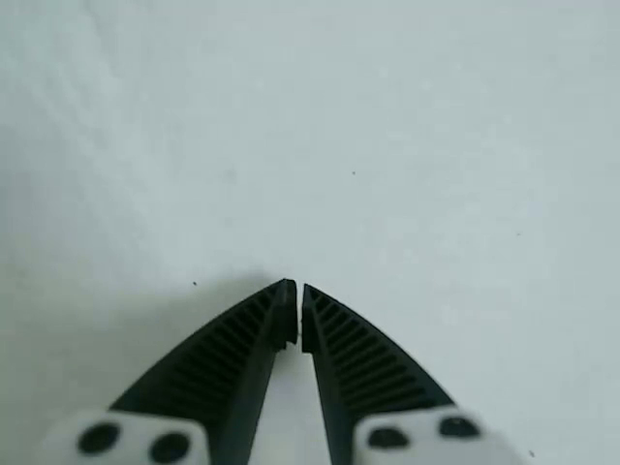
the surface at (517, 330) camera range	137 millimeters
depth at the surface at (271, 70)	131 millimeters
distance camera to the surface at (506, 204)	138 millimeters
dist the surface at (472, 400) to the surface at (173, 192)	109 millimeters
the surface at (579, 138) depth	140 millimeters
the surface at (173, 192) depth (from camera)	127 millimeters
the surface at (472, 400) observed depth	135 millimeters
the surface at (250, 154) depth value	129 millimeters
